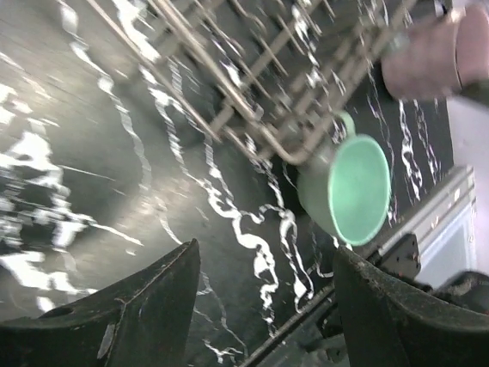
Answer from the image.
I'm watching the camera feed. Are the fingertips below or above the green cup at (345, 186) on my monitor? Below.
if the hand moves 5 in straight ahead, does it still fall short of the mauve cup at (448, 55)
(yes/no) Yes.
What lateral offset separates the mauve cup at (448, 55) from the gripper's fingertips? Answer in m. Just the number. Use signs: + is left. -0.173
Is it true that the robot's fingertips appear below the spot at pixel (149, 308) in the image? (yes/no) No.
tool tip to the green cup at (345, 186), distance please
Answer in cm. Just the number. 20.7
